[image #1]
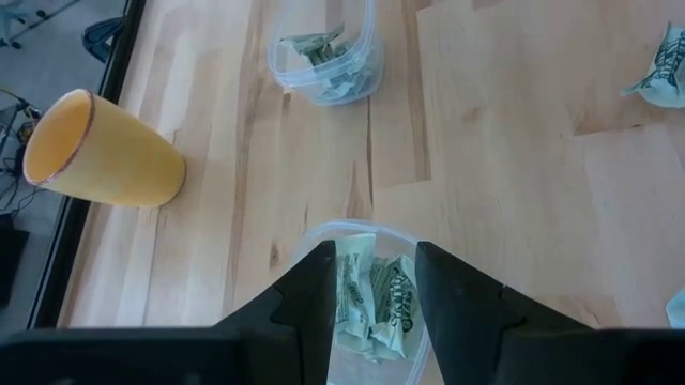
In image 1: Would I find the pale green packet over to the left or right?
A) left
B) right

B

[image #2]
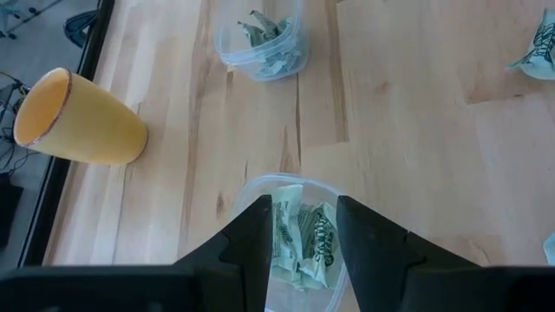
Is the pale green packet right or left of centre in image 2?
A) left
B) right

B

